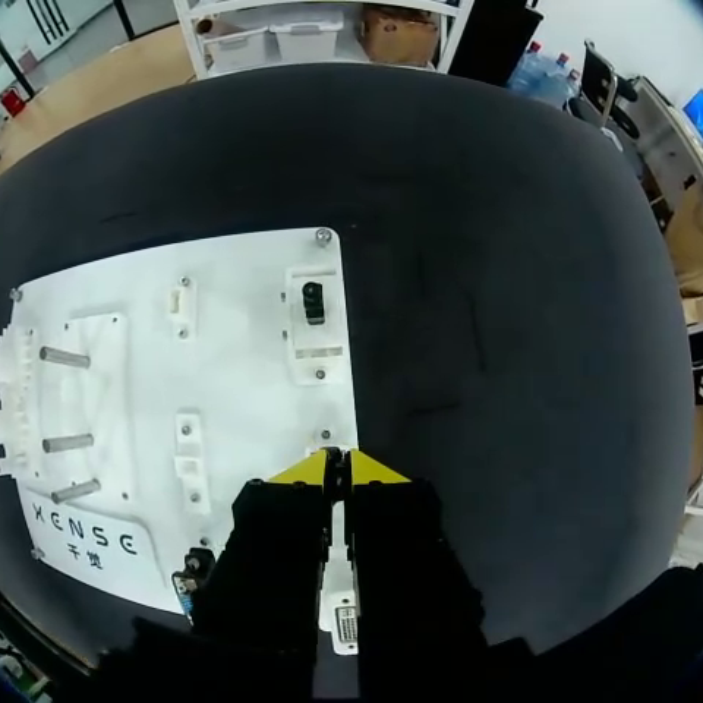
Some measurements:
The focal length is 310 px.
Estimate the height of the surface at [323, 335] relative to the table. 2.6 centimetres
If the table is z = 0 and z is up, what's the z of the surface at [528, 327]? 0.0 centimetres
